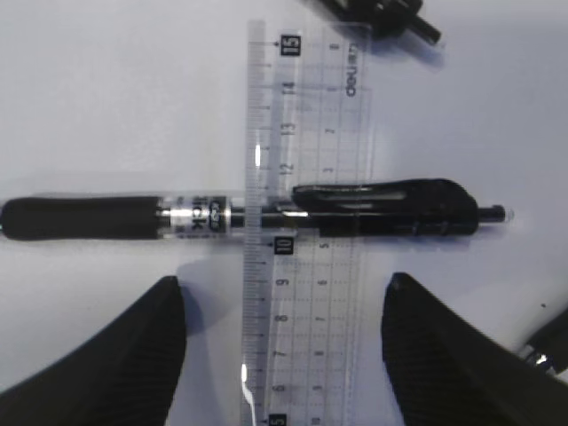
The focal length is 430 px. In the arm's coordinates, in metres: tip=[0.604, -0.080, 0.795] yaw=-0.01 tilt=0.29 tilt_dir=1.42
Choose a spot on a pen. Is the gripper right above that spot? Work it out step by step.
Pen: pixel (240, 216)
Spot straight below the gripper: (280, 284)
Offset right in the image: about -0.011 m
Offset up in the image: about 0.020 m
Image right, in the arm's axes = (cos(yaw), sin(yaw)) = (cos(-0.01), sin(-0.01)) = (1.000, -0.010)
Image up, in the arm's axes = (-sin(yaw), cos(yaw)) = (0.010, 1.000)
Move = offset right * image right + offset up * image up = -0.011 * (1.000, -0.010) + 0.020 * (0.010, 1.000) = (-0.011, 0.020) m
Goal = tip + move = (0.604, -0.080) + (-0.011, 0.020) = (0.593, -0.060) m
Length of the move = sqrt((-0.011)^2 + 0.020^2) = 0.023 m
Lined up (within 0.02 m)? 0.023 >= 0.02, so no
